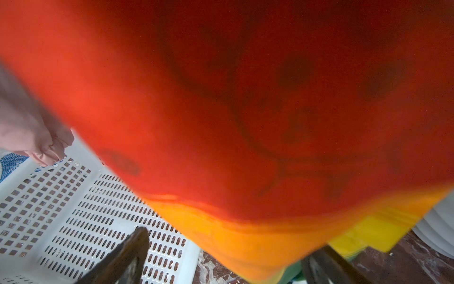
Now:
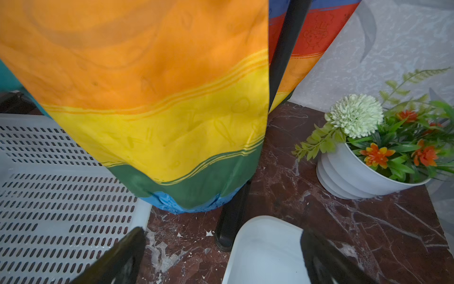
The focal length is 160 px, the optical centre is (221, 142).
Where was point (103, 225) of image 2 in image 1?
[160, 232]
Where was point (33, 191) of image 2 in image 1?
[112, 190]
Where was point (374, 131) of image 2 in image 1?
out of view
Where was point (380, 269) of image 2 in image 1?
out of view
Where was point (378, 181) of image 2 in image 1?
out of view
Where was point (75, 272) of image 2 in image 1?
hidden
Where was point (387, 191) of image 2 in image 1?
out of view
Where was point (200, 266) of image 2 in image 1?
out of view
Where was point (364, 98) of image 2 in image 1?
out of view
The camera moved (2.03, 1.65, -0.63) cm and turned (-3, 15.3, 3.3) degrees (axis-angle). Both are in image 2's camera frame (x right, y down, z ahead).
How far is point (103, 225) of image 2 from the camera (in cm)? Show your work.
In image 1: (160, 232)
Lens distortion: small, but non-square pixels can throw off triangulation
Estimated depth ≈ 26.2 cm
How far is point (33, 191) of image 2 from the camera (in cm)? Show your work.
In image 1: (112, 190)
Lens distortion: small
Corrected for the turn = (112, 190) rotated by (3, -15.3, -3.3) degrees = (40, 202)
Parallax in y = 202 - 191 = 11 px
Pixels from centre = 202 - 142 = 60 px
Depth = (focal length · move down - pixels from centre · move ahead) / parallax = (160 · 1.65 - 60 · (-0.63)) / 11 = (264 - (-37.8)) / 11 = 301.8 / 11 = 27.4 cm
